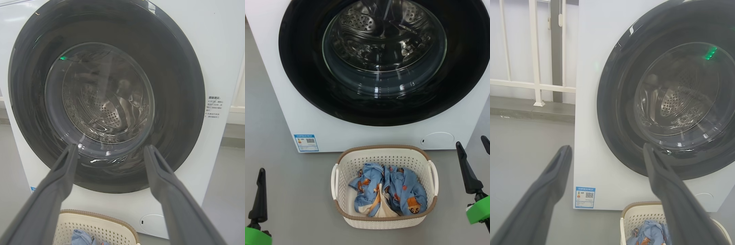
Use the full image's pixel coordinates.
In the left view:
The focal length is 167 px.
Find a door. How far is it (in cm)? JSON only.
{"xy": [177, 102], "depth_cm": 31.0}
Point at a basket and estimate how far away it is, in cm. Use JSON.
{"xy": [99, 224], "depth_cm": 47.3}
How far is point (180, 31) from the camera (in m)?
0.262
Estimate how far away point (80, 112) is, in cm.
45.8
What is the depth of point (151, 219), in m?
0.480
